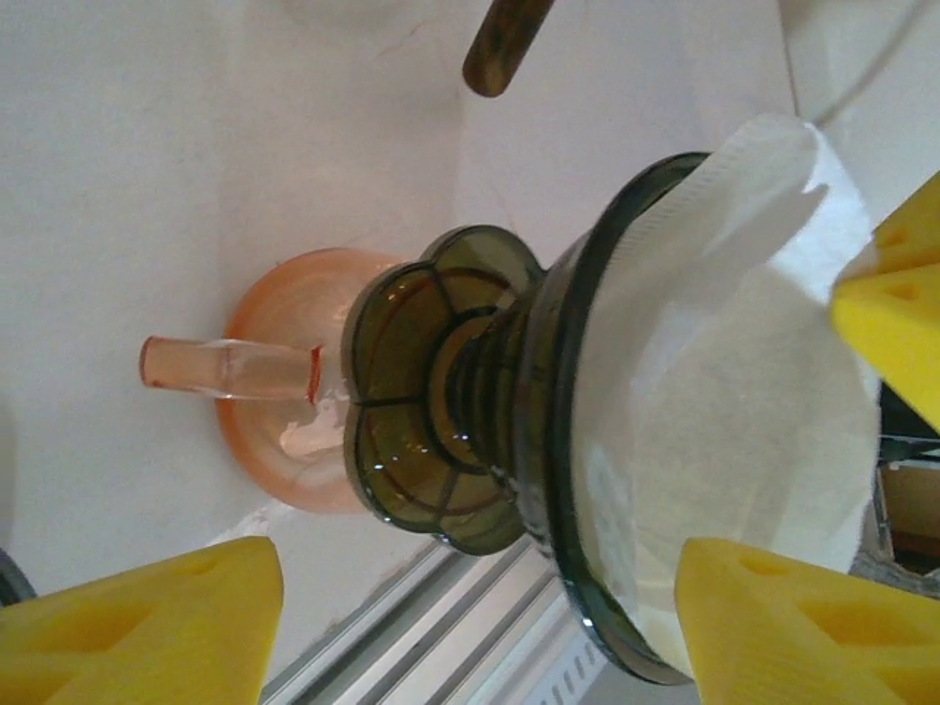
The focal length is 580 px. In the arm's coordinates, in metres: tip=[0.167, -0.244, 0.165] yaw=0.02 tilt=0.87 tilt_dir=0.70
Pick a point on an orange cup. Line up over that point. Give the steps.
Orange cup: pixel (281, 442)
Spot straight below the gripper: (198, 470)
Gap right in the picture ≈ 0.029 m
Gap up in the picture ≈ 0.008 m
Picture right, in the arm's axes = (cos(yaw), sin(yaw)) = (cos(0.02), sin(0.02)) = (1.000, 0.020)
Picture up, in the arm's axes = (-sin(yaw), cos(yaw)) = (-0.020, 1.000)
Move = gap right × picture right + gap up × picture up = 0.029 × (1.000, 0.020) + 0.008 × (-0.020, 1.000) = (0.029, 0.009) m
Target = tip + move = (0.167, -0.244) + (0.029, 0.009) = (0.196, -0.235) m
Length of the move = √(0.029² + 0.009²) = 0.030 m
Lined up before moving (within 0.02 m)? 0.030 ≥ 0.02, so no
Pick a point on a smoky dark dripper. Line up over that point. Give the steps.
Smoky dark dripper: pixel (442, 398)
Spot straight below the gripper: (198, 470)
Gap right in the picture ≈ 0.038 m
Gap up in the picture ≈ 0.025 m
Picture right, in the arm's axes = (cos(yaw), sin(yaw)) = (cos(0.02), sin(0.02)) = (1.000, 0.020)
Picture up, in the arm's axes = (-sin(yaw), cos(yaw)) = (-0.020, 1.000)
Move = gap right × picture right + gap up × picture up = 0.038 × (1.000, 0.020) + 0.025 × (-0.020, 1.000) = (0.037, 0.026) m
Target = tip + move = (0.167, -0.244) + (0.037, 0.026) = (0.204, -0.218) m
Length of the move = √(0.037² + 0.026²) = 0.045 m
Lined up before moving (within 0.02 m)? 0.045 ≥ 0.02, so no
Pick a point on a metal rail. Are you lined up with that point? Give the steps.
Metal rail: pixel (442, 633)
Spot straight below the gripper: (198, 470)
Gap right in the picture ≈ 0.112 m
Gap up in the picture ≈ -0.091 m
Picture right, in the arm's axes = (cos(yaw), sin(yaw)) = (cos(0.02), sin(0.02)) = (1.000, 0.020)
Picture up, in the arm's axes = (-sin(yaw), cos(yaw)) = (-0.020, 1.000)
Move = gap right × picture right + gap up × picture up = 0.112 × (1.000, 0.020) + (-0.091) × (-0.020, 1.000) = (0.114, -0.089) m
Target = tip + move = (0.167, -0.244) + (0.114, -0.089) = (0.281, -0.333) m
Length of the move = √(0.114² + (-0.089)²) = 0.145 m
Lined up (within 0.02 m)? 0.145 ≥ 0.02, so no
